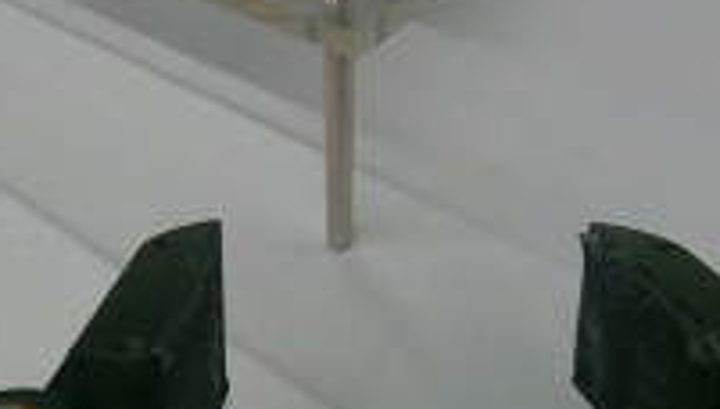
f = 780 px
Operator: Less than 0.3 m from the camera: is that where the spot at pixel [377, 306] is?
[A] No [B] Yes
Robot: B
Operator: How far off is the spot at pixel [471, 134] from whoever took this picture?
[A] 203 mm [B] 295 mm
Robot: A
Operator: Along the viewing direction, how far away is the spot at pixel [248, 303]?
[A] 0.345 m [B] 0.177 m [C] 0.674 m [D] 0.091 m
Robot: B
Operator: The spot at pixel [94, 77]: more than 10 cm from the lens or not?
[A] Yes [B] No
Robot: A
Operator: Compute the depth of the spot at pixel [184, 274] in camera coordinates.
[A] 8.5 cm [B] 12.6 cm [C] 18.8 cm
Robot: A
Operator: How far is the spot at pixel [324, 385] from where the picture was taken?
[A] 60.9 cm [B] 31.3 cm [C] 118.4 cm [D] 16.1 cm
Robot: D
